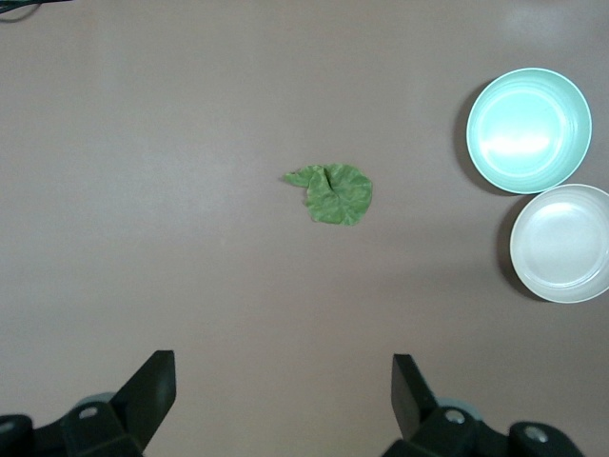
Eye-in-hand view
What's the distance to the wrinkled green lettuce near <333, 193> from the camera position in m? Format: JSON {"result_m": 0.626}
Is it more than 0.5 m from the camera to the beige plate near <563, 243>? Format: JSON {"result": true}
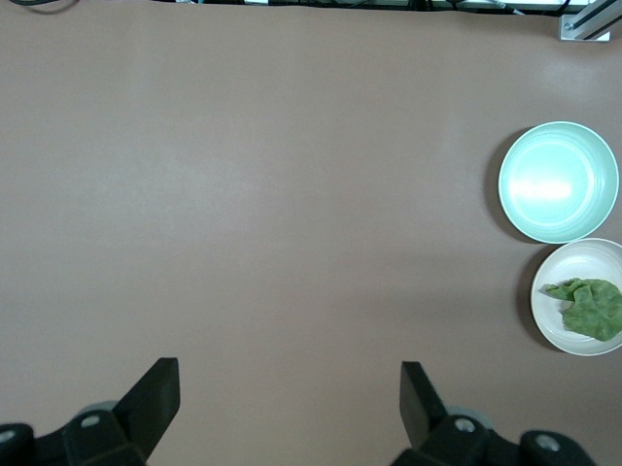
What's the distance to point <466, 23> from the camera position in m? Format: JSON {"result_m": 0.618}
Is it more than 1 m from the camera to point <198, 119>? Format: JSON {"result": false}
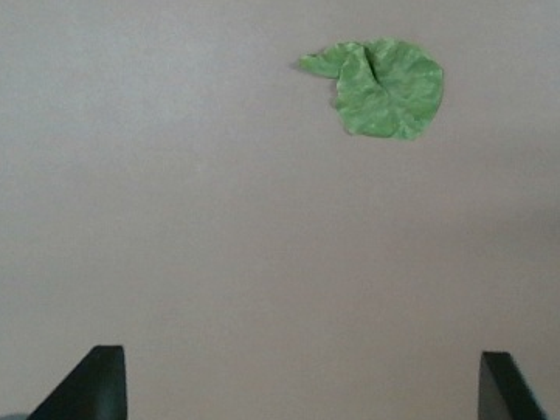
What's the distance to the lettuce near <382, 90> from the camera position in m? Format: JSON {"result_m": 0.608}
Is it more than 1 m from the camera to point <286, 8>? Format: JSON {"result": false}
